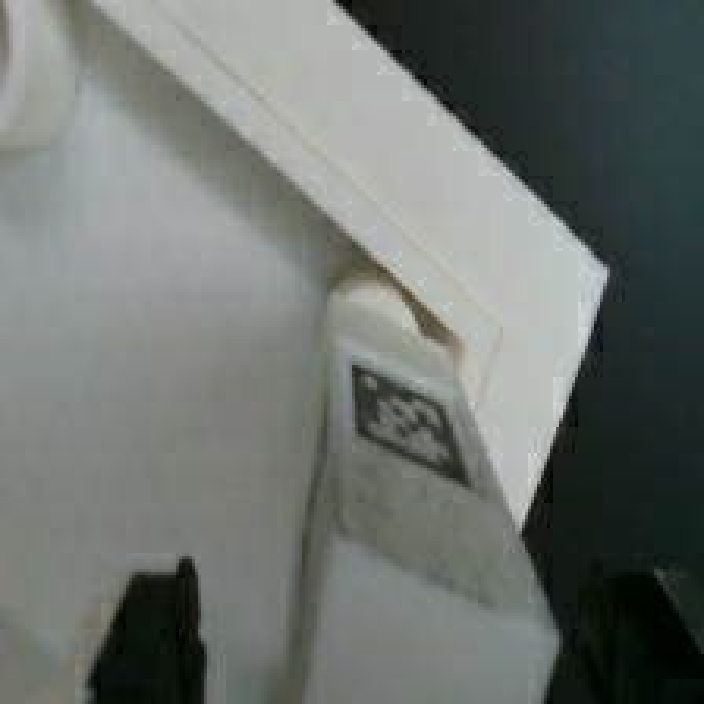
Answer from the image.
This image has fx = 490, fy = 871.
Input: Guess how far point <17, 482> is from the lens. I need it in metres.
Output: 0.164 m
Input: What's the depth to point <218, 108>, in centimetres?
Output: 12.5 cm
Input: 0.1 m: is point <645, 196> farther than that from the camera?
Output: yes
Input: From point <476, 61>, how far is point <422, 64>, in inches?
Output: 0.6 in
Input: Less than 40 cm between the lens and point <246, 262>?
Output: yes
